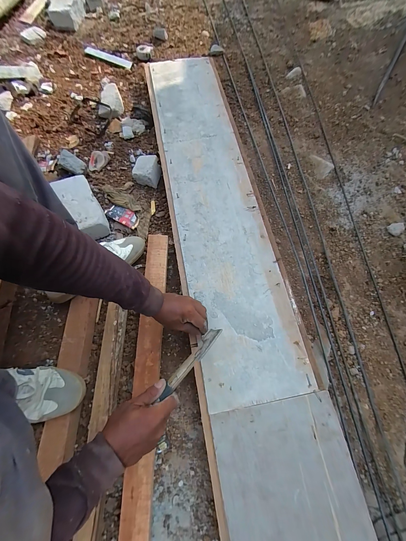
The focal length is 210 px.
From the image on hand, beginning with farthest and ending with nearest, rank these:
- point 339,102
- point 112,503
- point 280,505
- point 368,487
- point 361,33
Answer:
point 361,33 → point 339,102 → point 368,487 → point 112,503 → point 280,505

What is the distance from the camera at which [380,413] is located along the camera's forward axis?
0.530 meters

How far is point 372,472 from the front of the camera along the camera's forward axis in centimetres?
50.3

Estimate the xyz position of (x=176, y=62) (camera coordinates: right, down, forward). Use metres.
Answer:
(-0.108, -0.868, 0.872)

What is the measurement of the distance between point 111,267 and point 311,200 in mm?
705

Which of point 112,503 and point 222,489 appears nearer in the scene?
point 222,489

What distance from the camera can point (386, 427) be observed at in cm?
52.3

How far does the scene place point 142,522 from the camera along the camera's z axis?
414 mm

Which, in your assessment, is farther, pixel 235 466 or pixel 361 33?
pixel 361 33

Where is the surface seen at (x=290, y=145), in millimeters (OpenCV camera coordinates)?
(336, -483, 805)

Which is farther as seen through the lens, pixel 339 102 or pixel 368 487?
pixel 339 102

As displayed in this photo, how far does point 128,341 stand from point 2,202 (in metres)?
0.441

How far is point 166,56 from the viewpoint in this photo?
1.026 metres

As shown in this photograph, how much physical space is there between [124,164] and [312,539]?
1.111 metres

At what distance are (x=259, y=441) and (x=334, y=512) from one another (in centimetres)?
17.5

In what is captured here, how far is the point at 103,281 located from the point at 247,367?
356 millimetres

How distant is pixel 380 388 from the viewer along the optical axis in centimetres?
54.5

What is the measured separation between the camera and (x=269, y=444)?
16.63 inches

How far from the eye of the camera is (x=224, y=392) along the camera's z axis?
17.89 inches

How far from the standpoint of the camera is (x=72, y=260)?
28.8 centimetres

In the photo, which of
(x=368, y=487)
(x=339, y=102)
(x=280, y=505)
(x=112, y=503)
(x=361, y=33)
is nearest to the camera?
(x=280, y=505)

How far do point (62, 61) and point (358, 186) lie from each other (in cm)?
146.7

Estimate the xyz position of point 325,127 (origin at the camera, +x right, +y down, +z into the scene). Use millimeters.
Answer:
(481, -562, 821)
